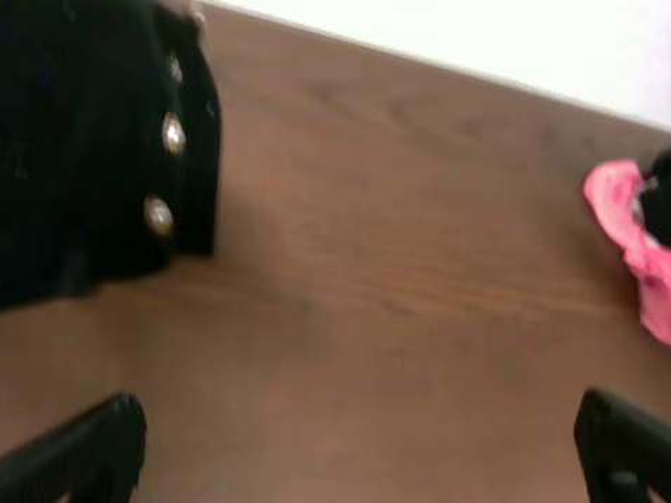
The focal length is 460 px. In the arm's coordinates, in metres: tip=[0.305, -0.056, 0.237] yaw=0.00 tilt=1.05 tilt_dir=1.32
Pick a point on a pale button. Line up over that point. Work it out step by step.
Pale button: pixel (172, 130)
Going straight down, the gripper lands at: (195, 483)
Error right in the picture ≈ -0.065 m
Error up in the picture ≈ 0.218 m
Picture right, in the arm's axes = (cos(yaw), sin(yaw)) = (cos(0.00), sin(0.00)) = (1.000, 0.000)
Picture up, in the arm's axes = (-sin(yaw), cos(yaw)) = (0.000, 1.000)
Move = error right × picture right + error up × picture up = -0.065 × (1.000, 0.000) + 0.218 × (0.000, 1.000) = (-0.065, 0.218) m
Target = tip + move = (0.305, -0.056) + (-0.065, 0.218) = (0.240, 0.162) m
Distance to move = √((-0.065)² + 0.218²) = 0.227 m
Lined up before moving (within 0.02 m)? 0.227 ≥ 0.02, so no
